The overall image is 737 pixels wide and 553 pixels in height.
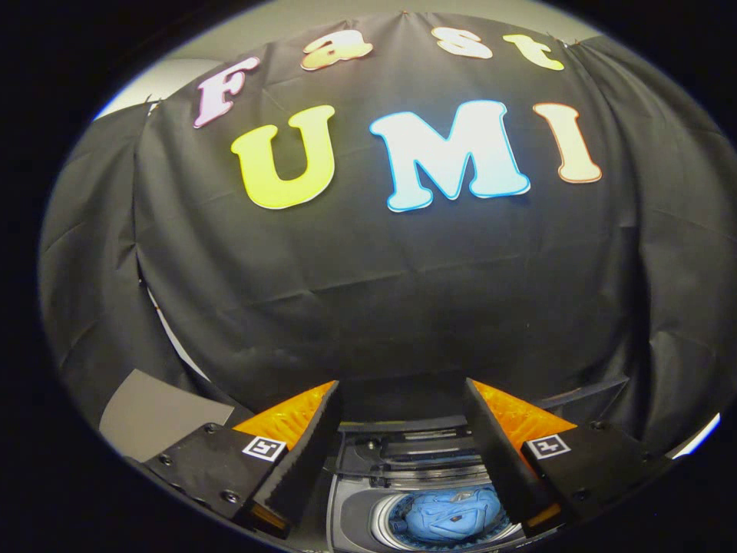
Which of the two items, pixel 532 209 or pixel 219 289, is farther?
pixel 219 289

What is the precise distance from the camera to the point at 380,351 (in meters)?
0.742

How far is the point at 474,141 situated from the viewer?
1.639 feet

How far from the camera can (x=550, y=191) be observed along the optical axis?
49.8 centimetres

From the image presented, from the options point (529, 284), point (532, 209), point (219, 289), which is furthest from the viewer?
point (219, 289)

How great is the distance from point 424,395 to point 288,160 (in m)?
0.959

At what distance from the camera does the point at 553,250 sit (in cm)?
55.0

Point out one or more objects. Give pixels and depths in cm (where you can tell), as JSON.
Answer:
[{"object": "dark panel", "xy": [416, 453]}, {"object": "black cloth wall", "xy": [401, 307], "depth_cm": 69.2}, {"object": "washing machine drum", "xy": [401, 530]}]

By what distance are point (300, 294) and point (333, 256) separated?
0.165m

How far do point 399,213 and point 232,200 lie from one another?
49.2 cm

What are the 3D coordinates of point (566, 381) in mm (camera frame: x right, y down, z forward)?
(770, 482, 685)

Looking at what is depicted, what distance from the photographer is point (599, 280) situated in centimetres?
54.6

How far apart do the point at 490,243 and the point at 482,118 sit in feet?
1.272

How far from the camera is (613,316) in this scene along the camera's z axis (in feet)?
1.855

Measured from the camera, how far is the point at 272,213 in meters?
0.659

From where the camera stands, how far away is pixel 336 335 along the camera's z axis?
747 millimetres

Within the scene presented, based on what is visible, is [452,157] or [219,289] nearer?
[452,157]

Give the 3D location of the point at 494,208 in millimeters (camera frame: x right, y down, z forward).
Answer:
(308, -200, 551)
